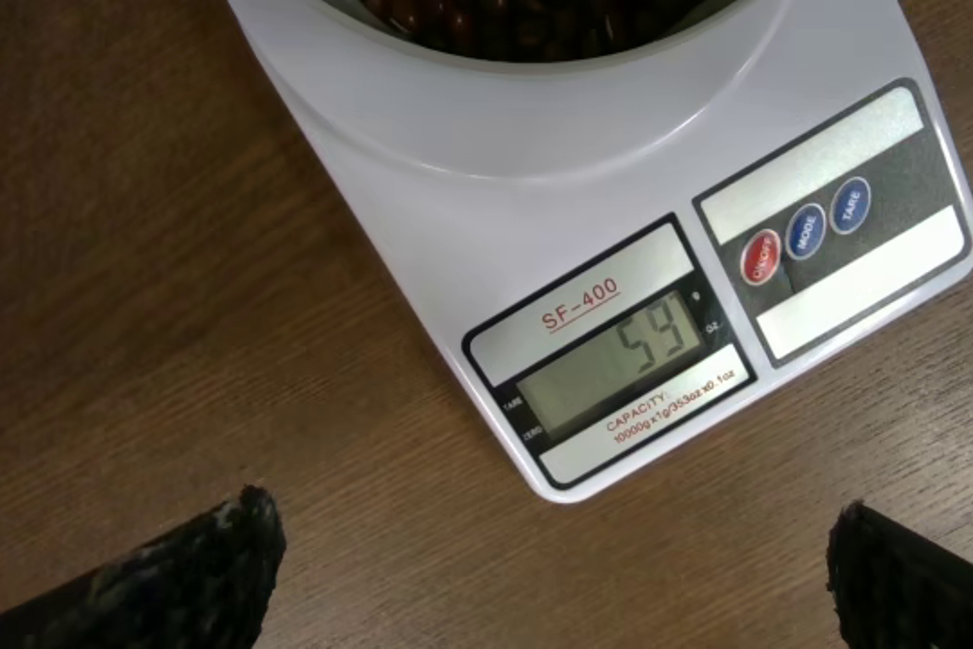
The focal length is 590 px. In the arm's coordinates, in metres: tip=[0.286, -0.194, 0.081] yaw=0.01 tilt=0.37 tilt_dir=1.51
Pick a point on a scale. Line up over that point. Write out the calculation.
Scale: pixel (660, 215)
Where the gripper would land: (555, 421)
Offset right in the picture ≈ 0.028 m
Offset up in the picture ≈ 0.059 m
Picture right, in the arm's axes = (cos(yaw), sin(yaw)) = (cos(0.01), sin(0.01)) = (1.000, 0.010)
Picture up, in the arm's axes = (-sin(yaw), cos(yaw)) = (-0.010, 1.000)
Move = offset right · picture right + offset up · picture up = 0.028 · (1.000, 0.010) + 0.059 · (-0.010, 1.000) = (0.027, 0.059) m
Target = tip + move = (0.286, -0.194) + (0.027, 0.059) = (0.313, -0.135) m
Distance to move = √(0.027² + 0.059²) = 0.065 m
Already lined up (within 0.02 m)? 0.065 ≥ 0.02, so no
